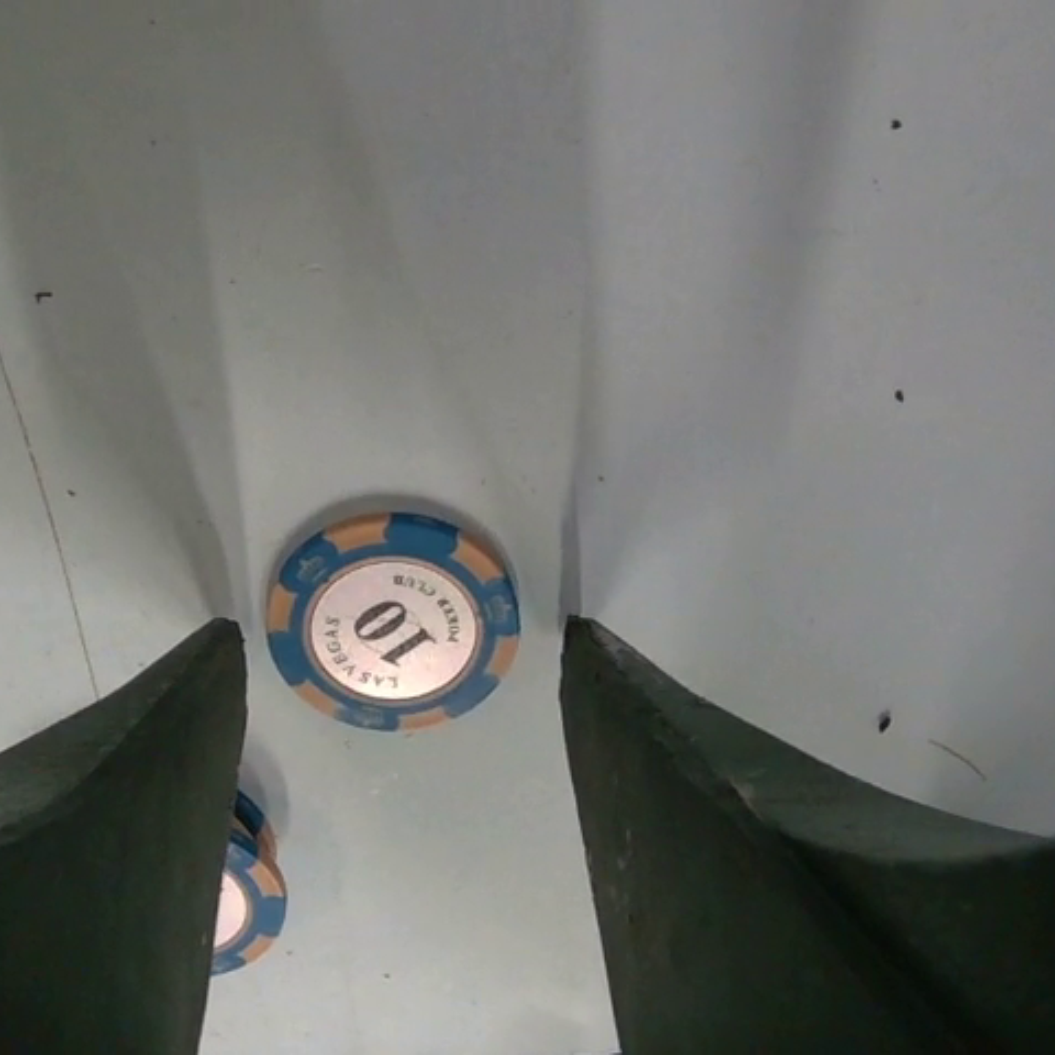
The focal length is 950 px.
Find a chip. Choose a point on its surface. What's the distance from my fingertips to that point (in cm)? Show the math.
Where the fingertips would meet: at (402, 640), depth ≈ 14.9 cm
Chip: at (394, 614), depth ≈ 15.0 cm
Ahead = object depth − fingertip depth = 15.0 − 14.9 = 0.1 cm
Right of the fingertips ≈ -0.1 cm
Down from the fingertips ≈ -0.4 cm
Straight-line distance = √(ahead² + right² + down²) = √(0.1² + (-0.1)² + (-0.4)²) = 0.4 cm
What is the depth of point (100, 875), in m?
0.074
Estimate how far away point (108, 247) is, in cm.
12.3
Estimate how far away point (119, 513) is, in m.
0.142
